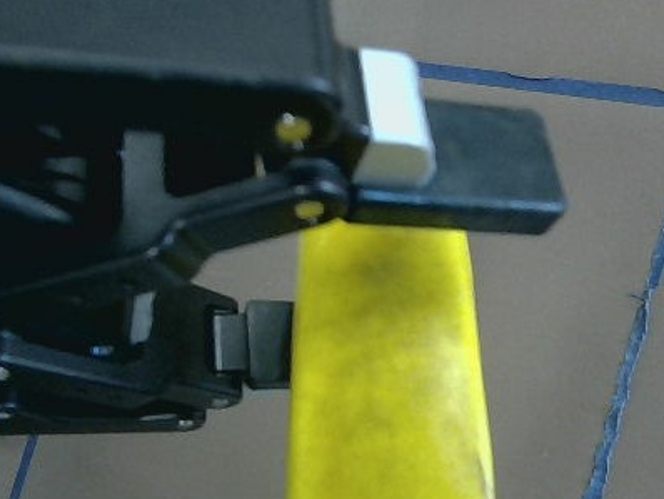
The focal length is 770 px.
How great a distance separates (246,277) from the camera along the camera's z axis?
53.0 cm

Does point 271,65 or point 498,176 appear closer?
point 271,65

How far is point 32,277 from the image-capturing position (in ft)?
0.413

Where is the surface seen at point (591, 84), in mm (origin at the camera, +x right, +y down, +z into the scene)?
(149, -95, 446)

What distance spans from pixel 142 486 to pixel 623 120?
39.2cm

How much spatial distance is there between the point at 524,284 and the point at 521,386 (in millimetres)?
58

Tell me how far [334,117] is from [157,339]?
0.081 meters

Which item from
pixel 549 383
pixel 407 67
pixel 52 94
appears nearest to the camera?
pixel 52 94

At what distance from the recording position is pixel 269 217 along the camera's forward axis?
0.404 ft

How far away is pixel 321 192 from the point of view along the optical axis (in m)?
0.120

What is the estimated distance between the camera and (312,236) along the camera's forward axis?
157 millimetres

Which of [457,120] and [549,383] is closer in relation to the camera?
[457,120]

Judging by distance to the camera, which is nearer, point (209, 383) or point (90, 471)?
point (209, 383)

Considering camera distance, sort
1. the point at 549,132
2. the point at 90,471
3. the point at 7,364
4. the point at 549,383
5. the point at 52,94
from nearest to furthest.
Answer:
the point at 52,94
the point at 7,364
the point at 549,383
the point at 549,132
the point at 90,471

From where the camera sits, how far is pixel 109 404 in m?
0.178

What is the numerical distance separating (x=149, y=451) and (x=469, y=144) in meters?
0.460

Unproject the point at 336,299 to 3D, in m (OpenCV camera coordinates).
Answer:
(0.001, 0.010, 0.150)

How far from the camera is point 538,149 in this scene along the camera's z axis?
13.9 cm

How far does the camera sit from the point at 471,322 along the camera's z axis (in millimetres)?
145

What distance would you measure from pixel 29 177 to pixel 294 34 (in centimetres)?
4.6

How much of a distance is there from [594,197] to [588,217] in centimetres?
1.2

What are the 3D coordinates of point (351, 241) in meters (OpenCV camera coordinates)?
(0.004, -0.002, 0.154)

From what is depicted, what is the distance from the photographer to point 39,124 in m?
0.109
